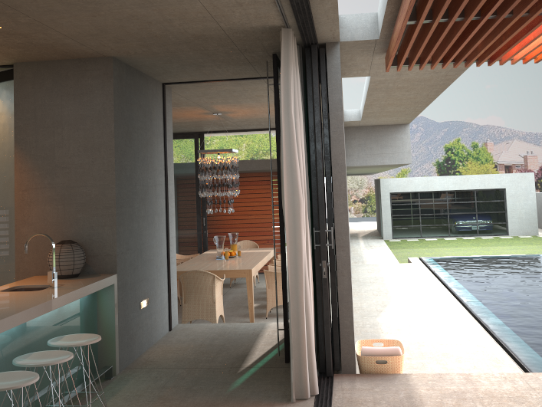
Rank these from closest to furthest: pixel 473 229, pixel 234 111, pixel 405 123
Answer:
pixel 234 111 < pixel 405 123 < pixel 473 229

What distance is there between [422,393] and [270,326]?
291 cm

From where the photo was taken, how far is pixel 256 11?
489cm

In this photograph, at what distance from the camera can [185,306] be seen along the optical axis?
9389 millimetres

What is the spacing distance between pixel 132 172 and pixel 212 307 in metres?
3.06

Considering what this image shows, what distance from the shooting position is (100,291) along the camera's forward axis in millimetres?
6337

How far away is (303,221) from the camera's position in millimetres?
5648

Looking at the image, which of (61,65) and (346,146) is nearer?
(61,65)

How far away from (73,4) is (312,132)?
2474 millimetres

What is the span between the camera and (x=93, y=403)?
5556mm

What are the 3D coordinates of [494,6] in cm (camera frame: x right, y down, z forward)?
(145, -127, 429)

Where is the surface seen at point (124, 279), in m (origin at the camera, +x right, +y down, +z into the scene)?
(-1.40, 0.72, 6.61)

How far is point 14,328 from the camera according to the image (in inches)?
188

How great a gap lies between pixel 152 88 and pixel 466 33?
12.4 ft

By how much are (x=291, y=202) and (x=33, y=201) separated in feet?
8.66

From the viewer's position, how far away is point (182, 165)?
1551cm

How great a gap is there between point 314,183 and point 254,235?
42.9 ft

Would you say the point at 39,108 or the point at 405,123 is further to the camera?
the point at 405,123

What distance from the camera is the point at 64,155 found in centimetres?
642

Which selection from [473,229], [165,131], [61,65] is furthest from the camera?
[473,229]

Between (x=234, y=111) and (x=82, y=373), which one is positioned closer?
(x=82, y=373)

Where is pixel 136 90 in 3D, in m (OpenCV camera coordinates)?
(-1.43, -1.19, 7.05)

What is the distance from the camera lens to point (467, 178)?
30.8 meters
